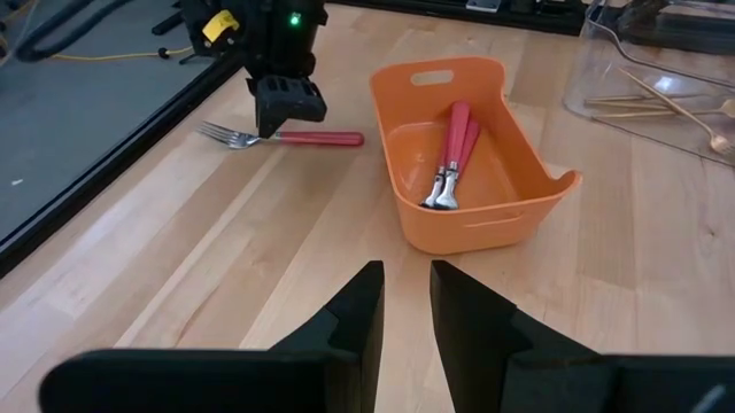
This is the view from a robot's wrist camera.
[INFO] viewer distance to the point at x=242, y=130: 46.0 cm
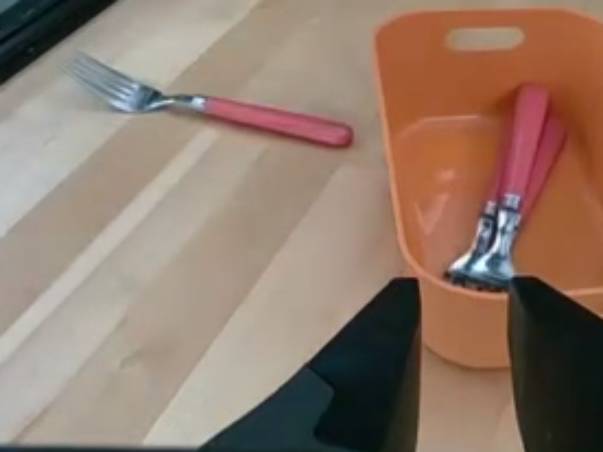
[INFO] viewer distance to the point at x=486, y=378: 33.5 cm
